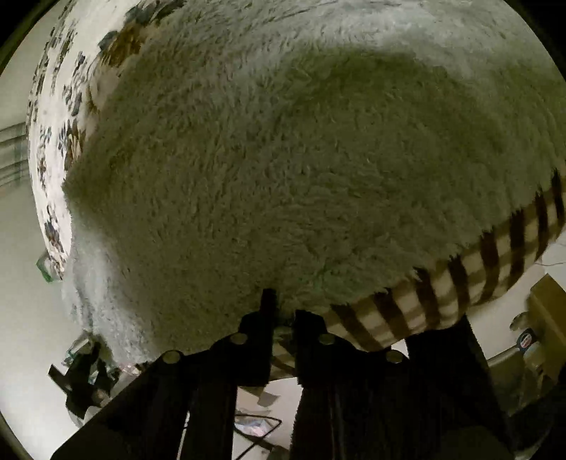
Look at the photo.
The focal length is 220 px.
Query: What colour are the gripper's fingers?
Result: The gripper's fingers are black.
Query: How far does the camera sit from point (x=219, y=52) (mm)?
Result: 77 mm
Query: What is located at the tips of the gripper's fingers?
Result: The edge of a fuzzy blanket is at the tips of the gripper's fingers.
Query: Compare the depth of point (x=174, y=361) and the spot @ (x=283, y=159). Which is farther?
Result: the spot @ (x=283, y=159)
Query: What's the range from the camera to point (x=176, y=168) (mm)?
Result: 100 mm
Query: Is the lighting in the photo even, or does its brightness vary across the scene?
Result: The lighting is uneven, with some areas brighter and others in shadow.
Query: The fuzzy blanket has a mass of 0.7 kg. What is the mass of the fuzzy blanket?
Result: 0.7 kg
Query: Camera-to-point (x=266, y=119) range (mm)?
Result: 84 mm
